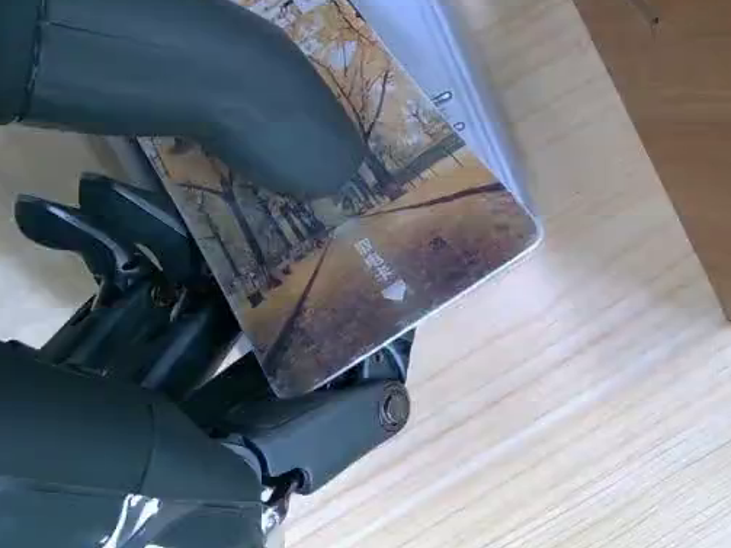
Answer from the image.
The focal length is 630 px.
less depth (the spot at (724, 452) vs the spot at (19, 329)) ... spot at (19, 329)
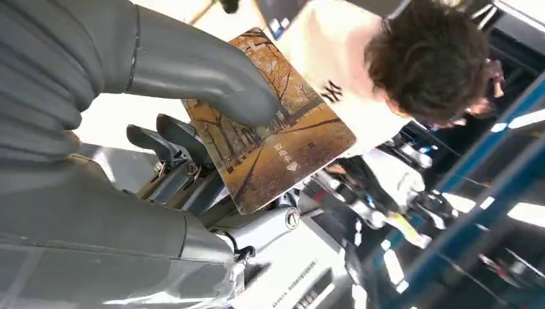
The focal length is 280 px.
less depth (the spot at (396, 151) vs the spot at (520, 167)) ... spot at (396, 151)
